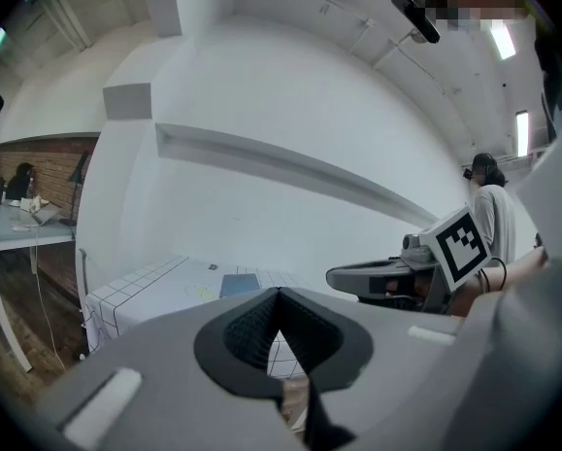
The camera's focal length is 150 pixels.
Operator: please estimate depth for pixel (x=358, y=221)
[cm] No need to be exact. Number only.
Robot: 110
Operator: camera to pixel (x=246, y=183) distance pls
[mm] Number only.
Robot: 873
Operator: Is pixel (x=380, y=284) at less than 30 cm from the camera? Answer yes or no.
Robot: yes
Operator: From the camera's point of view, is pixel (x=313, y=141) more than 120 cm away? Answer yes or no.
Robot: no
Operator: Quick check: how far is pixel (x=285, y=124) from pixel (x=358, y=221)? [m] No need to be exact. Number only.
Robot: 0.89
